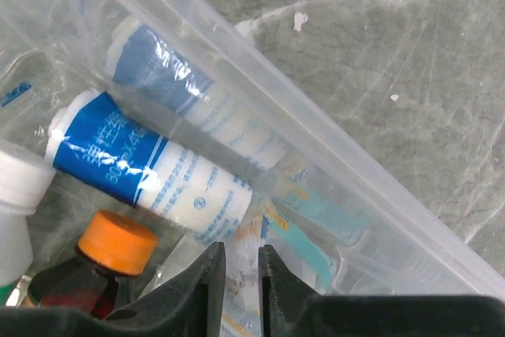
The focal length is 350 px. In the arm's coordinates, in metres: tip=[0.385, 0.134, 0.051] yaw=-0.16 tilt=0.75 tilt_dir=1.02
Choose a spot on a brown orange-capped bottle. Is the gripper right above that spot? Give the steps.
Brown orange-capped bottle: pixel (114, 248)
Spot straight below the gripper: (223, 225)
Gap right in the image: about -0.053 m
Gap up in the image: about 0.005 m, ignoring height (the point only appears below the landing spot because of the viewpoint)
Image right, in the arm's axes = (cos(yaw), sin(yaw)) = (cos(-0.16), sin(-0.16)) = (0.987, -0.159)
Image up, in the arm's axes = (-sin(yaw), cos(yaw)) = (0.159, 0.987)
Move = gap right * image right + gap up * image up = -0.053 * (0.987, -0.159) + 0.005 * (0.159, 0.987) = (-0.052, 0.013) m
Goal = tip + move = (0.385, 0.134) + (-0.052, 0.013) = (0.333, 0.147) m
Distance to move = sqrt((-0.052)^2 + 0.013^2) = 0.054 m
Lined up (within 0.02 m)? 0.054 >= 0.02, so no
